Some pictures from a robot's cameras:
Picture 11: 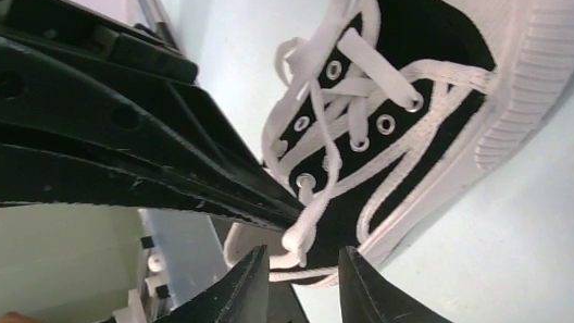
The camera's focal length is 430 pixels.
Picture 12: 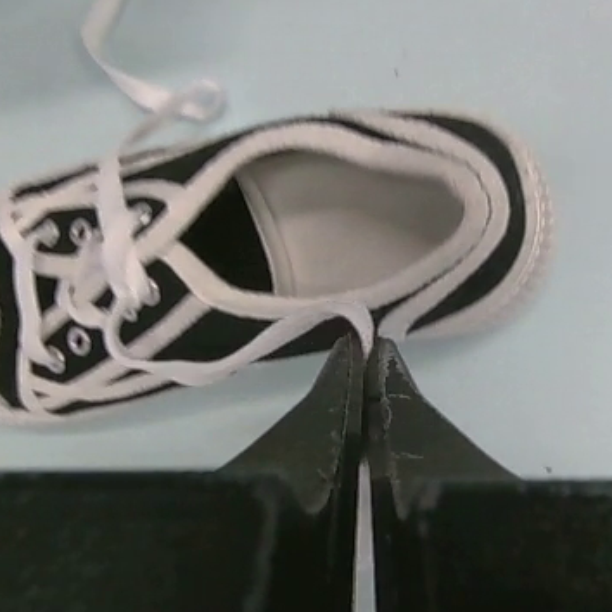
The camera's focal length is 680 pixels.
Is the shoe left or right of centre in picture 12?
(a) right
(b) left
b

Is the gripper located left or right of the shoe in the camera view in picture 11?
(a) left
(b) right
a

